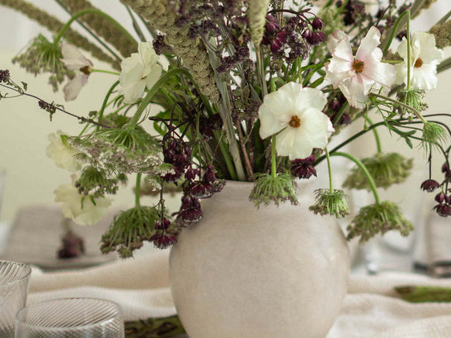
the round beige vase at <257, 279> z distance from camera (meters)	1.150
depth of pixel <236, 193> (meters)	1.159
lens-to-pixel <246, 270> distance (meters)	1.149
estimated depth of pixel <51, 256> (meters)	1.562
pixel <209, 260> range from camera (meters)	1.152
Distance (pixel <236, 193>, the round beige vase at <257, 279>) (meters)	0.073
